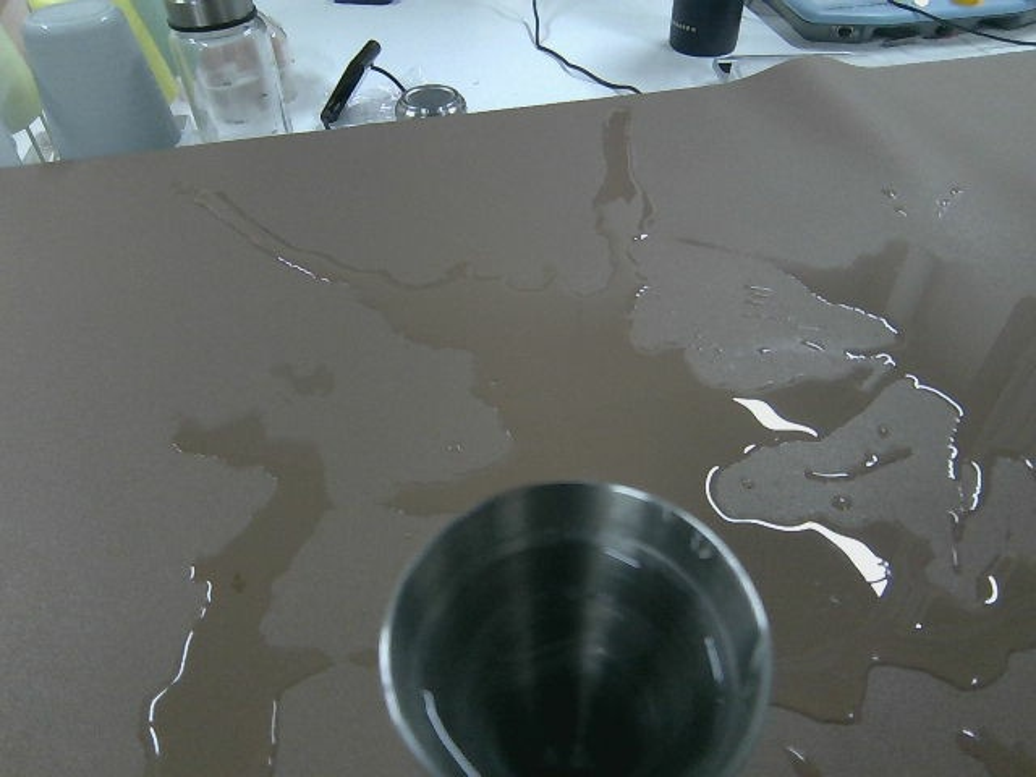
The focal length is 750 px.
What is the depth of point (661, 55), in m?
0.785
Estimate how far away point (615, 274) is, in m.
0.339
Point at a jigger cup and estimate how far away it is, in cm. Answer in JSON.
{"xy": [577, 630], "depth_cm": 12.0}
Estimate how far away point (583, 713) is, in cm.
12.2
